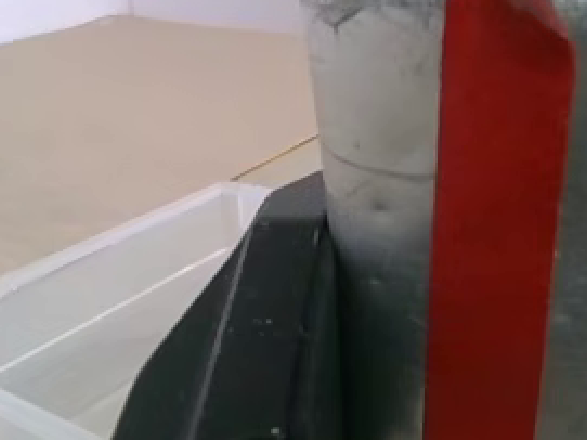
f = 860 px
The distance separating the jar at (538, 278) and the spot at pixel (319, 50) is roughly 1.0 in.
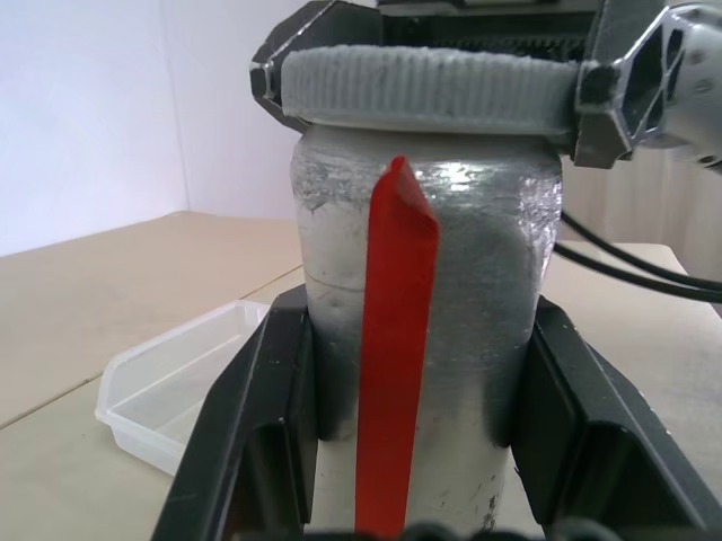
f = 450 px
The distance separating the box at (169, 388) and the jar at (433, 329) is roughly 8.8 in.
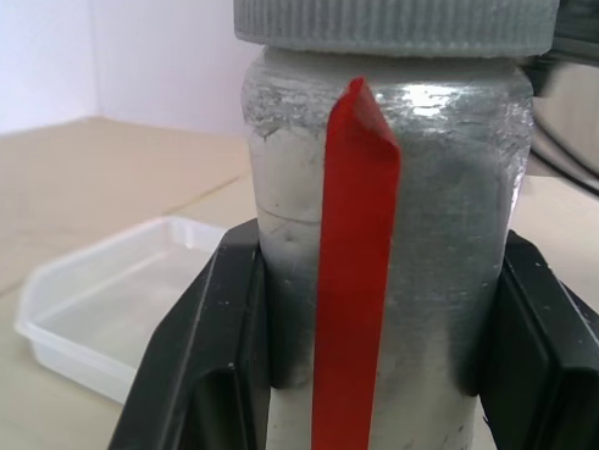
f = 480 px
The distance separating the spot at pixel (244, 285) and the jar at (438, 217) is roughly 1.1 in.
